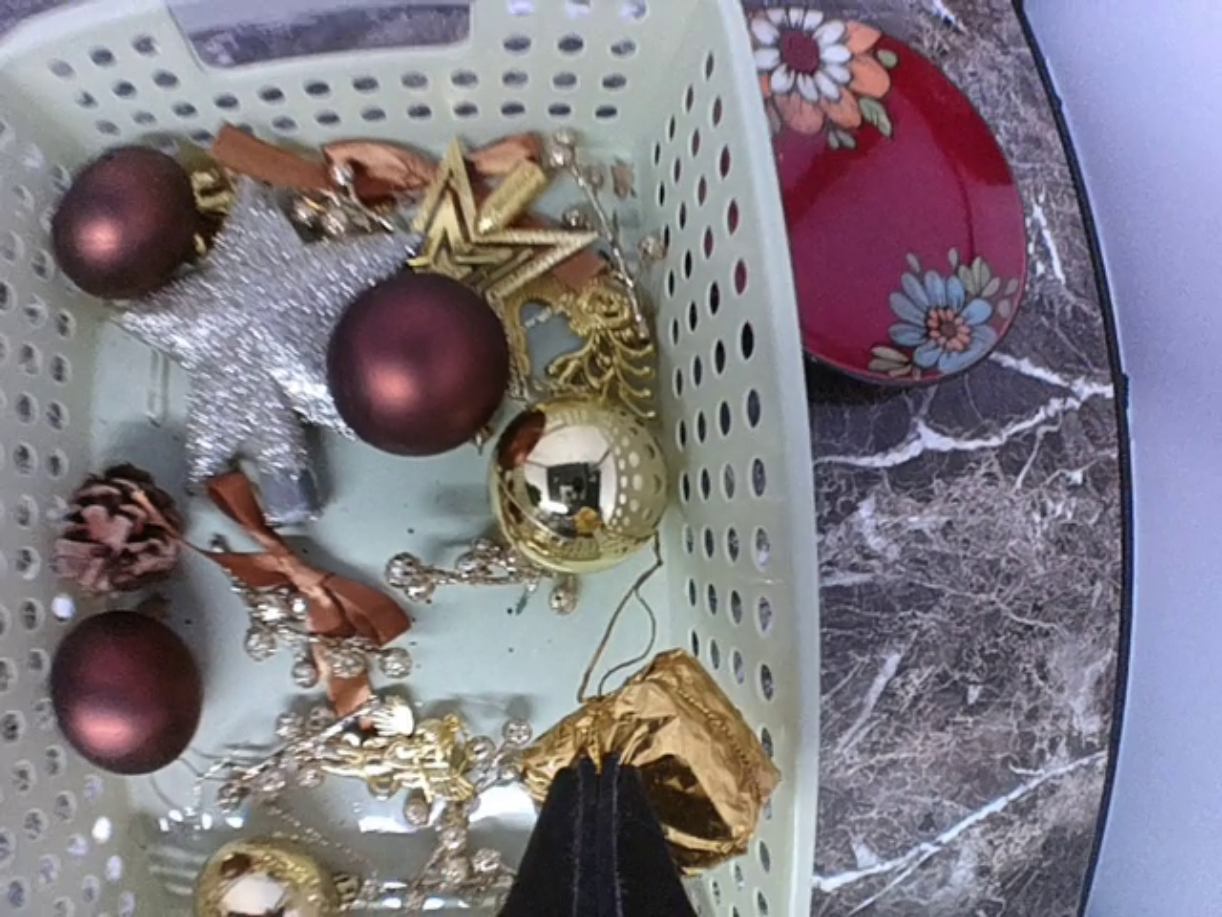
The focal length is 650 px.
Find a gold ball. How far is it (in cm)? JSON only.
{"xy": [579, 467], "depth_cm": 16.3}
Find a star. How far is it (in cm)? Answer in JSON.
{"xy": [249, 319], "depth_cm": 17.1}
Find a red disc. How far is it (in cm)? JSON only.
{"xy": [898, 182], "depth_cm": 22.0}
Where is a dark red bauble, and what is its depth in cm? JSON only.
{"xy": [125, 677], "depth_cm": 13.7}
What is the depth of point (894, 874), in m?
0.206
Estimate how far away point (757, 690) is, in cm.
13.7
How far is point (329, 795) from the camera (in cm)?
18.0
